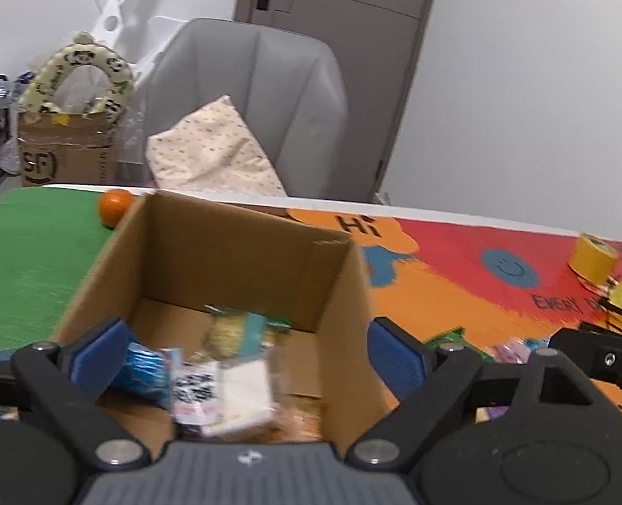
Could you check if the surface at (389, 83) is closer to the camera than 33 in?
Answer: No
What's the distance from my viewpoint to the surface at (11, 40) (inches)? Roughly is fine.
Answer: Approximately 56 in.
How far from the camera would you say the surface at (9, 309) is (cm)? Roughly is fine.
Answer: 29 cm, roughly.
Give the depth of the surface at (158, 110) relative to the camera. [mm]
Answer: Around 917 mm.
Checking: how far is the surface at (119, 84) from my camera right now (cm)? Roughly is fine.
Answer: About 139 cm from the camera.
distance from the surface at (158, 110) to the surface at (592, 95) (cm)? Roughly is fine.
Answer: Roughly 115 cm.
